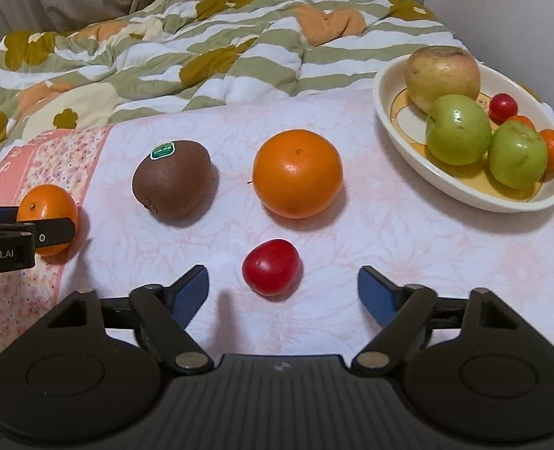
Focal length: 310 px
<question>What distance separates the spot at pixel (x=470, y=25) from the camera? Measure in centimeters.</question>
<answer>74.1 cm.</answer>
<question>The spot at pixel (x=59, y=386) is how far from the camera? Measure in centimeters.</question>
<answer>4.0 cm.</answer>
<question>Let me know whether the spot at pixel (x=72, y=136) is farther from the camera than 20 cm. Yes or no?</question>
<answer>Yes.</answer>
<question>Find the depth of the spot at pixel (x=117, y=270). Measure in centimeters.</question>
<answer>20.0 cm.</answer>
